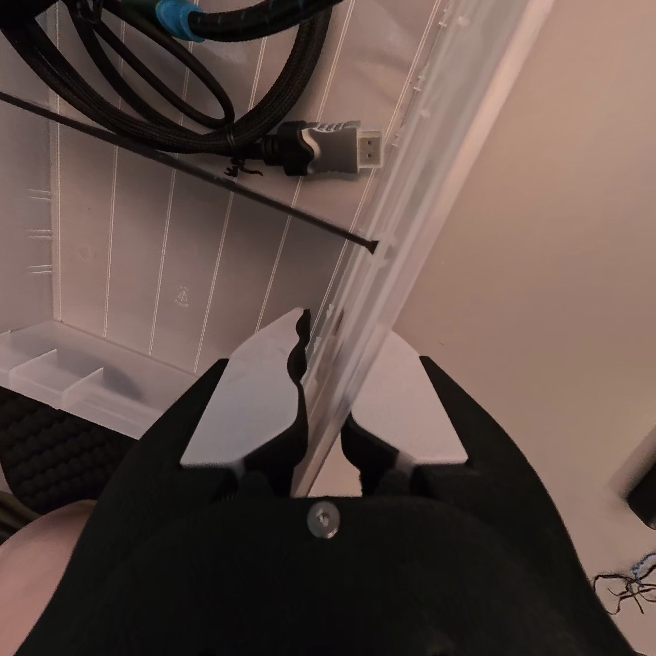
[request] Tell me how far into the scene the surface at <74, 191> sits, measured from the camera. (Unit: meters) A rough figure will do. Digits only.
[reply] 0.17
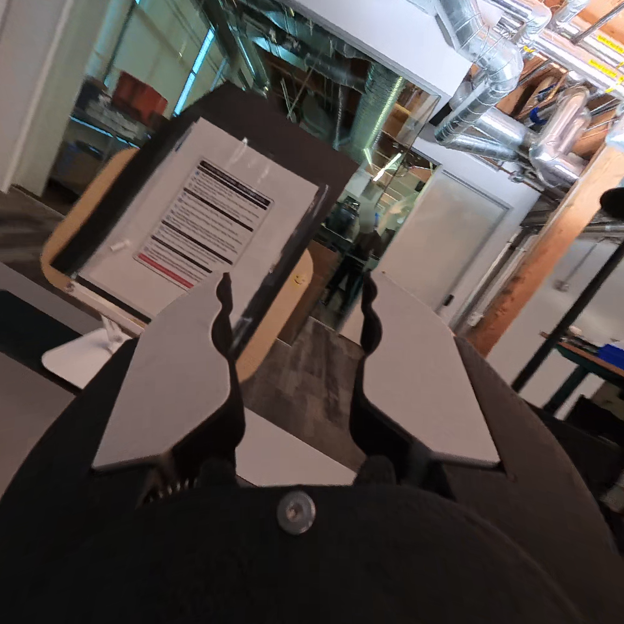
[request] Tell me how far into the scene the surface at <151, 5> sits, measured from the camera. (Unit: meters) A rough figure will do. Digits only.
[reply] 3.33
